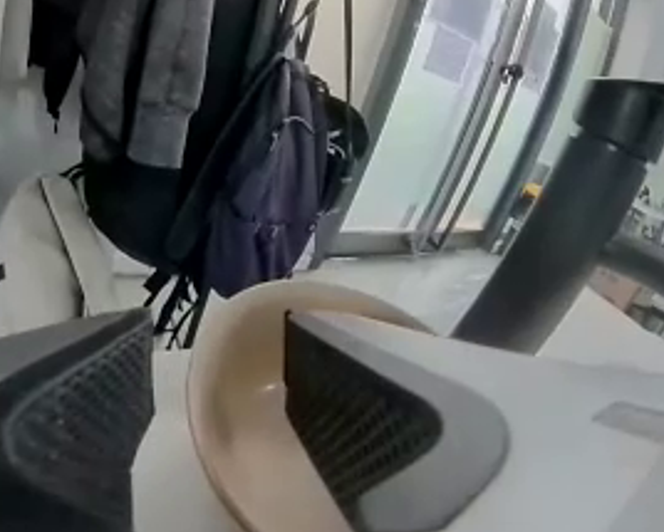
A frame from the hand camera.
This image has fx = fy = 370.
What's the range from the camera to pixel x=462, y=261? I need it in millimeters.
2645 millimeters or so.
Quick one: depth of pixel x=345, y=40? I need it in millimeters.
About 1248 millimeters from the camera.
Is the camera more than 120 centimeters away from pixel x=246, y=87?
no
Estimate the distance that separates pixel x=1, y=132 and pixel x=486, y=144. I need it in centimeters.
Roughly 229.4 centimeters.
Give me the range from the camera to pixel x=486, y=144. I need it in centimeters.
213.0 centimeters.
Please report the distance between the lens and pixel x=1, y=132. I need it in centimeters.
About 49.6 centimeters.
